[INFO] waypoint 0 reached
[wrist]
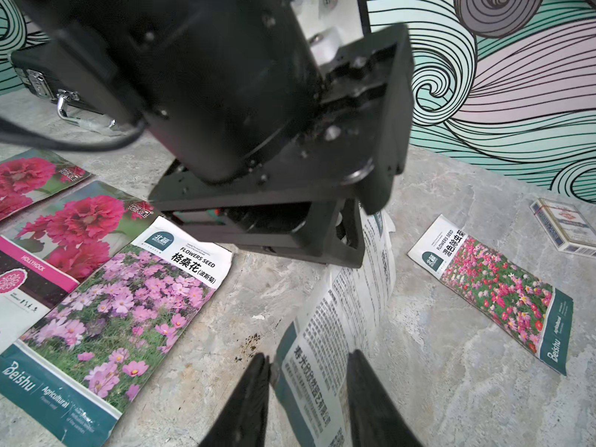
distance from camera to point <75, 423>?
0.178m
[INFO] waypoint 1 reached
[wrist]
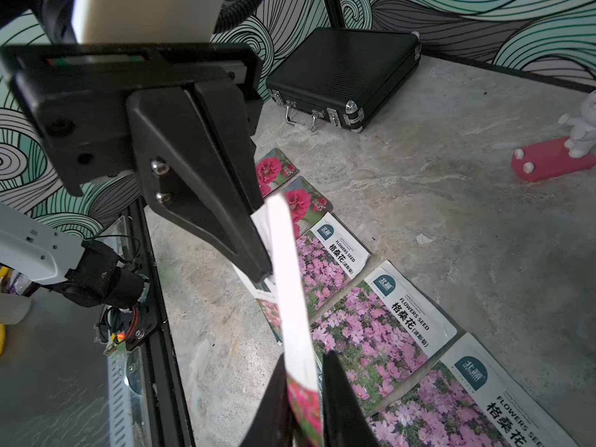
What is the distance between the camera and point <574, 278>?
0.260m
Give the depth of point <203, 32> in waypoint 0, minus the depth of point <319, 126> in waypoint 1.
-0.494m
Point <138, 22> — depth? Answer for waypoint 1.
0.105m
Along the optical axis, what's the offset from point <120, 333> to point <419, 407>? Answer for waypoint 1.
-0.200m
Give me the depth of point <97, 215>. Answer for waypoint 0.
0.292m
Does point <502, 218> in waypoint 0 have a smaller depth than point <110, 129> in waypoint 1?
no
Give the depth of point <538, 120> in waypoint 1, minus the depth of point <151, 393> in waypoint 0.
0.163m
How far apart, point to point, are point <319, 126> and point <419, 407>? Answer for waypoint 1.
0.480m
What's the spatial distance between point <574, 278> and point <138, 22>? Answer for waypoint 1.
0.413m
